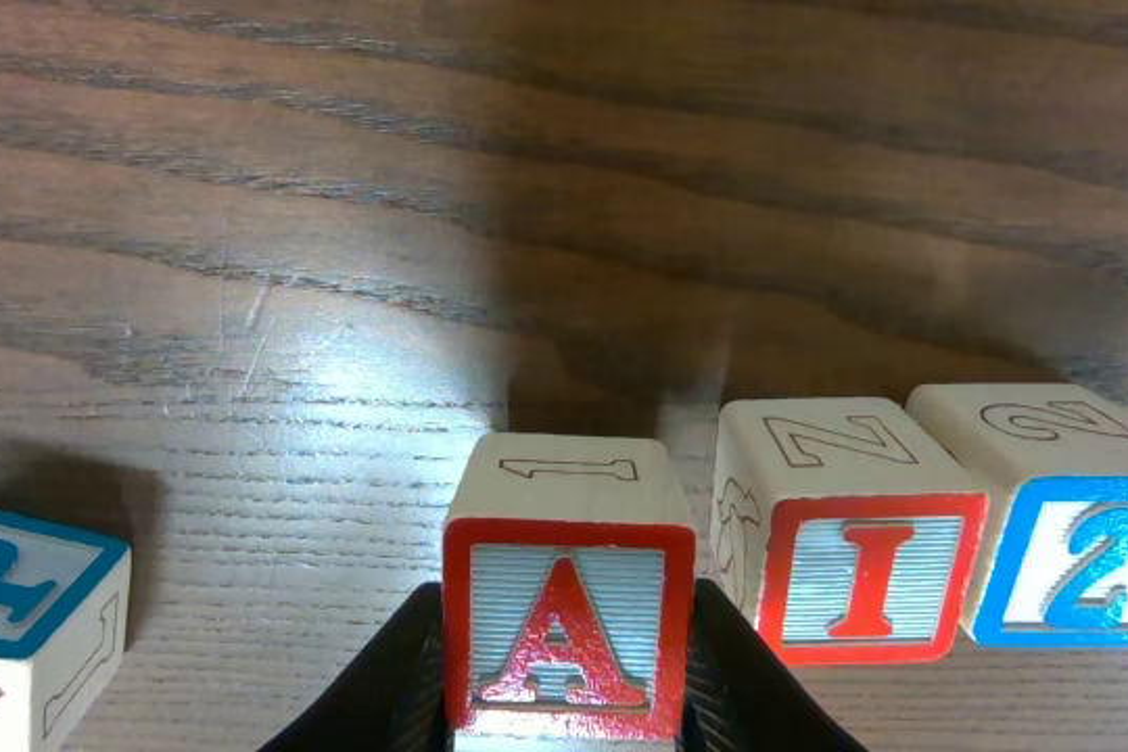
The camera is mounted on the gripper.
camera-to-red-edged block at <895, 604> distance:
9 cm
the red-edged block at <895, 604> real width:
3 cm
